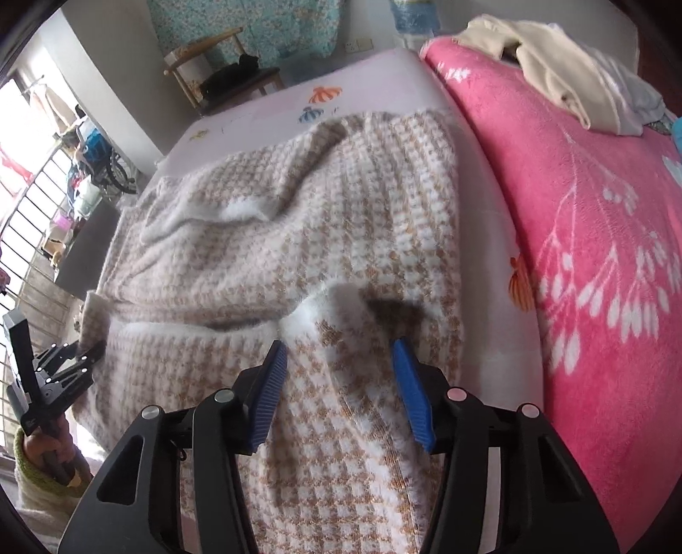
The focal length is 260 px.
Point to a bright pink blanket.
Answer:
(596, 212)

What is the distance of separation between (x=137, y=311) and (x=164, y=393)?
113 mm

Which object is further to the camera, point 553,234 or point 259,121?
point 259,121

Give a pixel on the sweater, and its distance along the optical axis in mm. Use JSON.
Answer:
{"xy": [298, 212], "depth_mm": 191}

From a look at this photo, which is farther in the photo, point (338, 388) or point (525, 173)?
point (525, 173)

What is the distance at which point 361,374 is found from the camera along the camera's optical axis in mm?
121

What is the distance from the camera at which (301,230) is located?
6.82 inches

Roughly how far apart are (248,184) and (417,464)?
249 millimetres

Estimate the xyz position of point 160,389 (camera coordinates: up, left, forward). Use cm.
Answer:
(-8.1, 13.4, 15.4)

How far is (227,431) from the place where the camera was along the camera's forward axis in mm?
62

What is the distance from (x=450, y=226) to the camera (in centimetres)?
14.6

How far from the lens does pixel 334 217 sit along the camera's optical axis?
17.1cm

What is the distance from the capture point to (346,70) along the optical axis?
1.292 feet

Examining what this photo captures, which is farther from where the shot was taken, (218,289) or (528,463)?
(218,289)

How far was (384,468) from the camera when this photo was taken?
0.099m

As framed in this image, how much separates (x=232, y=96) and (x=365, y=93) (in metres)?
0.872

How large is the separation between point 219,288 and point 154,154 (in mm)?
1623

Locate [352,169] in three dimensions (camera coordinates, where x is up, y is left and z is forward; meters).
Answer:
(0.089, -0.012, 0.193)

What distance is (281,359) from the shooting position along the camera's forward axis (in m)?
0.108
